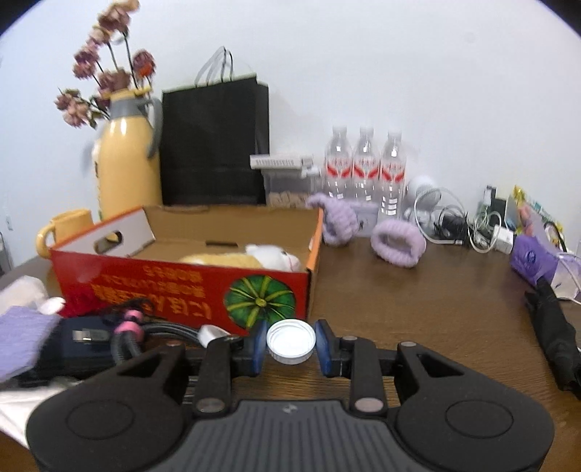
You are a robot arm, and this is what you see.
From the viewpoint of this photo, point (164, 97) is 507 mm away.
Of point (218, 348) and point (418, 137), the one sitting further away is point (418, 137).
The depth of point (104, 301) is 248 mm.
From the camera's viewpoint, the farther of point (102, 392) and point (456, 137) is point (456, 137).
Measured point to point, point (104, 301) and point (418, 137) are 687 mm apart.
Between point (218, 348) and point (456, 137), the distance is 704 mm.
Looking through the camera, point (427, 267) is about 393 mm away.
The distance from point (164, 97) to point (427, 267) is 669 mm.
